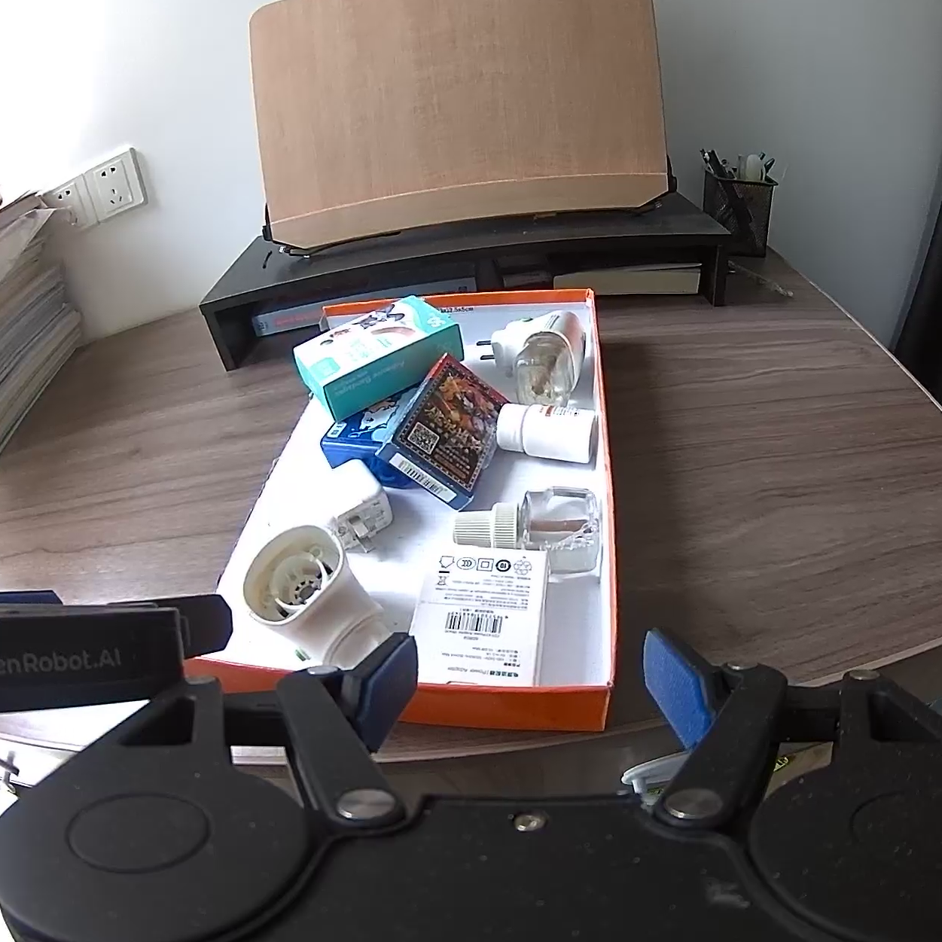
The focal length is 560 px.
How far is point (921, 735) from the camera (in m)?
0.064
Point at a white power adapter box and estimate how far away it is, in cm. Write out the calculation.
Pixel: (478, 616)
Opposite edges: (414, 612), (542, 620)
Apparent size = √((542 - 414)² + (620 - 612)²) = 128 px
Real size ≈ 5.9 cm
Distance from the camera = focal length · real size / apparent size = 560 · 5.9 / 128 = 25.8 cm
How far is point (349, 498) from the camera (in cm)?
30.3
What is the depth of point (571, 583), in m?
0.277
